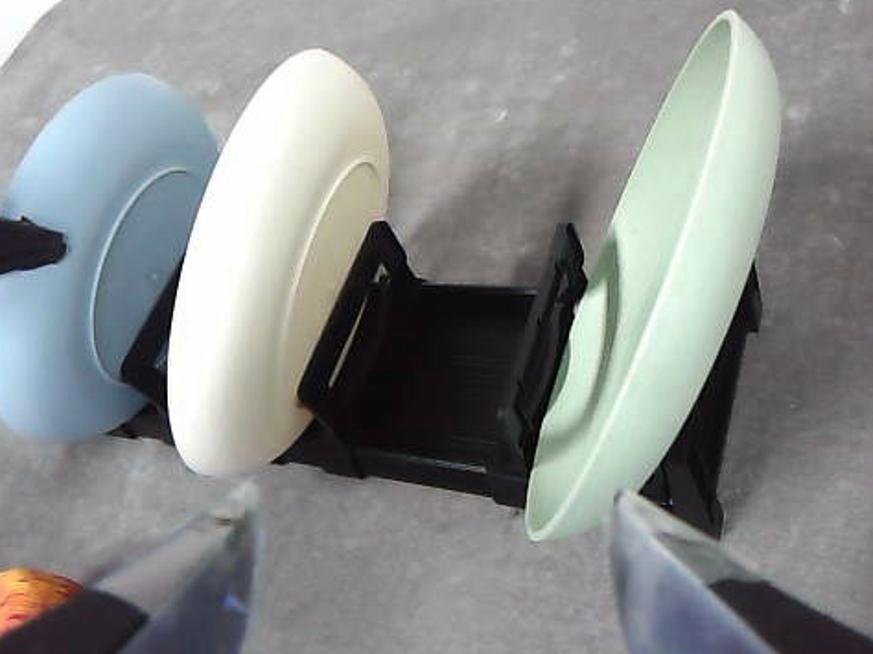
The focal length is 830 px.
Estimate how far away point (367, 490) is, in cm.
42.2
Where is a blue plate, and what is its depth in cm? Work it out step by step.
Position in the image: (113, 175)
Edge pixels: (33, 437), (141, 73)
Span in pixels = √((141 - 33)² + (437 - 73)²) = 380 px
True span ≈ 18.4 cm
Depth = focal length × true span / span in pixels = 830 × 18.4 / 380 = 40.2 cm
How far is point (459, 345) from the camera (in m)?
0.445
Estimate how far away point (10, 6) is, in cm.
95.9
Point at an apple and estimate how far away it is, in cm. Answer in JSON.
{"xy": [13, 595], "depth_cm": 39.0}
